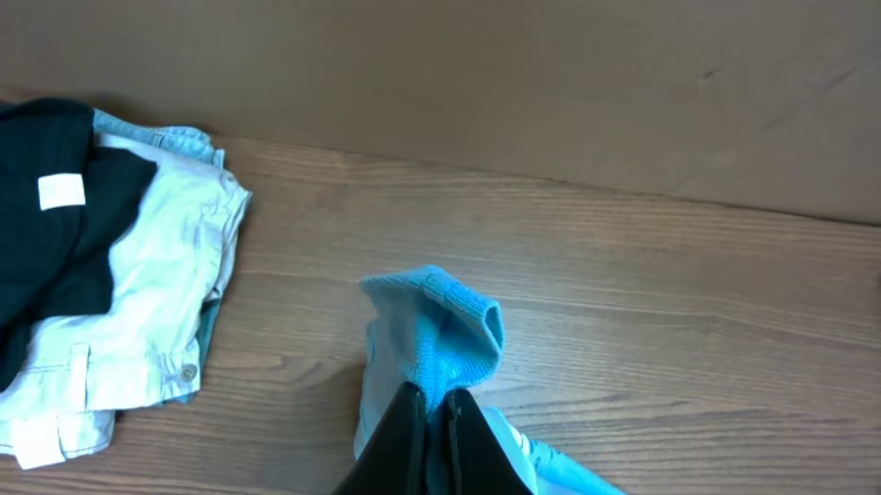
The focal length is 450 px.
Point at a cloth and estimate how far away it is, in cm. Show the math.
Location: (114, 359)
Opposite edges: (75, 456), (187, 159)
Size in the image = sqrt((187 - 75)^2 + (456 - 159)^2) = 317 px
Real size ≈ 27.6 cm
Depth = focal length * real size / size in the image = 450 * 27.6 / 317 = 39.2 cm
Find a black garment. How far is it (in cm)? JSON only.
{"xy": [57, 279], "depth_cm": 35.5}
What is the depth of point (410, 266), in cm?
51.5
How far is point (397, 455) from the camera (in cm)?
6.4
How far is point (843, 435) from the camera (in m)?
0.501
